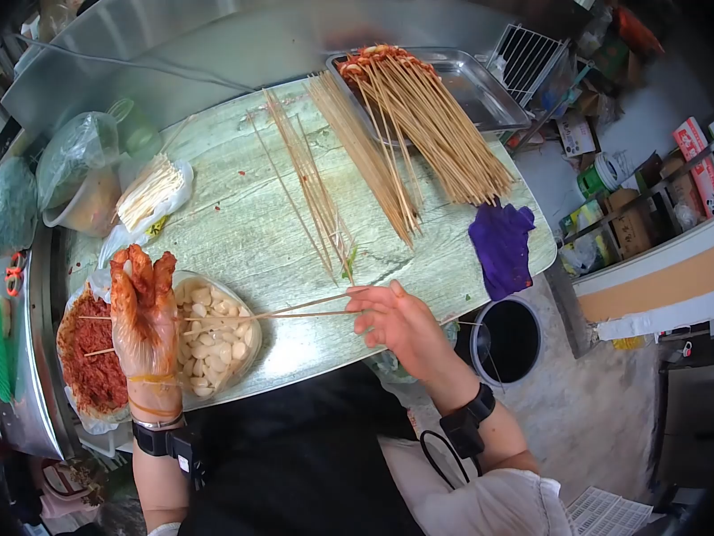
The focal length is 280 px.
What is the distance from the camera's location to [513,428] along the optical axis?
0.268m

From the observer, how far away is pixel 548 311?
3.177 feet

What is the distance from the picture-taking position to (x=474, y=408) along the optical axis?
0.272 metres

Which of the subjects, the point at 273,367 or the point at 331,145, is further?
the point at 331,145

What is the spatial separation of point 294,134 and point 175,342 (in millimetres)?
378

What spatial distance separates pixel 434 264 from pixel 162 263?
0.350m

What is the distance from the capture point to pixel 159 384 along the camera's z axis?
20.5 centimetres

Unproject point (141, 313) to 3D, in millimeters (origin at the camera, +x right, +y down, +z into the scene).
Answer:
(-227, 48, 222)

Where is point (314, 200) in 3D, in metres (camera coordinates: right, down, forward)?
(-0.064, -0.102, 0.401)

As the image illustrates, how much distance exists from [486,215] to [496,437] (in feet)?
1.079

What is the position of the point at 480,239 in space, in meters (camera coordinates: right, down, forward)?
(0.193, -0.044, 0.397)

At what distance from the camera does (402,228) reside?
1.308 feet

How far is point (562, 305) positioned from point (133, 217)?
147.3 cm

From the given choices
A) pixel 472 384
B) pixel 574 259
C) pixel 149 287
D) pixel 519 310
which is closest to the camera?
pixel 149 287

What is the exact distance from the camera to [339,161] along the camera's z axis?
426mm

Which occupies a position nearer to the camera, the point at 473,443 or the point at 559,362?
the point at 473,443

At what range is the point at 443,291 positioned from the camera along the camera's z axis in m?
0.383

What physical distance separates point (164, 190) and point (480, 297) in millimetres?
533

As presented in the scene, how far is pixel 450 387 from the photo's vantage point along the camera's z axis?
0.276 m

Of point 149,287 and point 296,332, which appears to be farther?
point 296,332

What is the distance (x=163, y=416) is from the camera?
0.203 m

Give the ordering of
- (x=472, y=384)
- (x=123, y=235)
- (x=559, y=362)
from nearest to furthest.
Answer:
1. (x=472, y=384)
2. (x=123, y=235)
3. (x=559, y=362)

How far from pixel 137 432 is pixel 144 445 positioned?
0.057 ft
